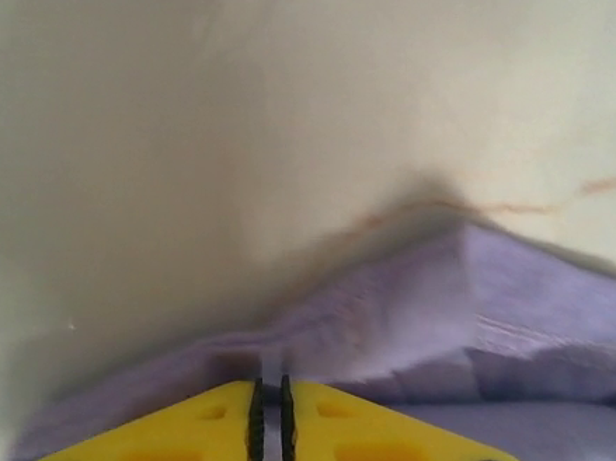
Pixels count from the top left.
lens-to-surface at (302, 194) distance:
3.6 in
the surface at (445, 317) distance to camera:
4.0 in
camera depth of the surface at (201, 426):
2.9 in
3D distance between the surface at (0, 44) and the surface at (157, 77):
0.8 in
